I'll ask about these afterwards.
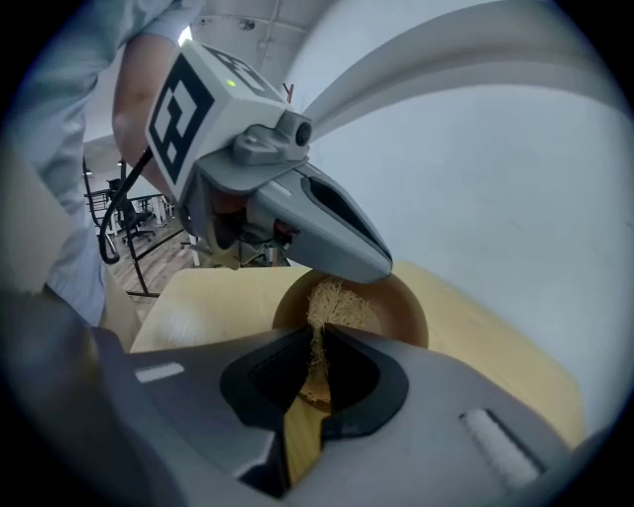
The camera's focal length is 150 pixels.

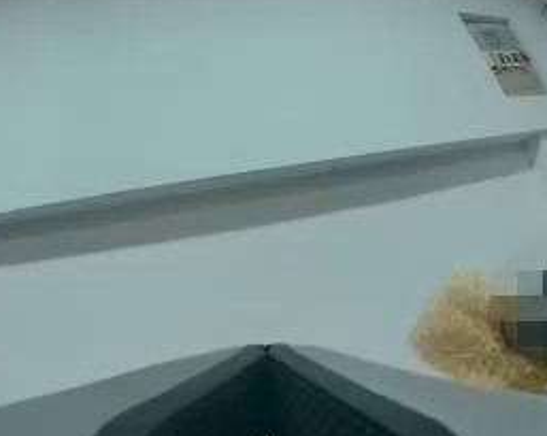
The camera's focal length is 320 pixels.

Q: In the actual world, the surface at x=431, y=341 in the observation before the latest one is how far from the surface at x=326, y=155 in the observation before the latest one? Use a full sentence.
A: A straight line from the surface at x=431, y=341 in the observation before the latest one to the surface at x=326, y=155 in the observation before the latest one would be 1029 mm long.
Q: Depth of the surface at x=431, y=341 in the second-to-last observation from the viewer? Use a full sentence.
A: In camera coordinates, the surface at x=431, y=341 in the second-to-last observation has a depth of 162 mm.
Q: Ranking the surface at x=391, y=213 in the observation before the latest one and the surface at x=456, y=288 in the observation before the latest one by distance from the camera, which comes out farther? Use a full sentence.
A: Given the surface at x=391, y=213 in the observation before the latest one and the surface at x=456, y=288 in the observation before the latest one, the farther one from the lens is the surface at x=391, y=213 in the observation before the latest one.
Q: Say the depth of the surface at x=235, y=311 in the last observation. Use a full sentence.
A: The estimated depth of the surface at x=235, y=311 in the last observation from the camera is 1051 mm.
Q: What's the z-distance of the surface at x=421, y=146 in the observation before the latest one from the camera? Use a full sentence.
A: Measured from the camera, the surface at x=421, y=146 in the observation before the latest one is 357 mm away.
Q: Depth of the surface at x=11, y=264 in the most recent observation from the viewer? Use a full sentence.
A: The surface at x=11, y=264 in the most recent observation has a depth from the camera of 970 mm.
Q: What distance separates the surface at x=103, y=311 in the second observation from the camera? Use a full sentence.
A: Judging by eye, the surface at x=103, y=311 in the second observation is 992 mm from the camera.
